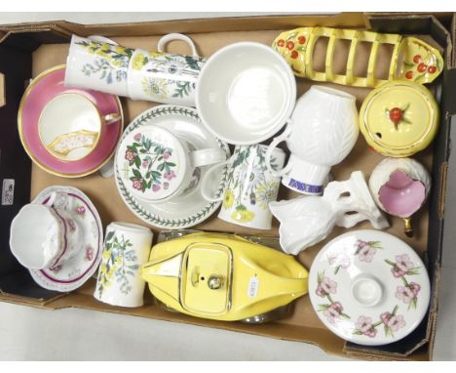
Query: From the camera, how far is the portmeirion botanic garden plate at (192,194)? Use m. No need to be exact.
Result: 1.25
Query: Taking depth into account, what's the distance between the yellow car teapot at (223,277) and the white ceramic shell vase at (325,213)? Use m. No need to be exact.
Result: 0.16
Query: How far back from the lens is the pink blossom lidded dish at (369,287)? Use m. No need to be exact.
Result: 1.12
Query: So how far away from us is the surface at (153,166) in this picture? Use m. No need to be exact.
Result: 1.18
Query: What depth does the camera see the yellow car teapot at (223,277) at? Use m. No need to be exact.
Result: 1.18
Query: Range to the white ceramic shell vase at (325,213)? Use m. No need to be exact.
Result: 1.13
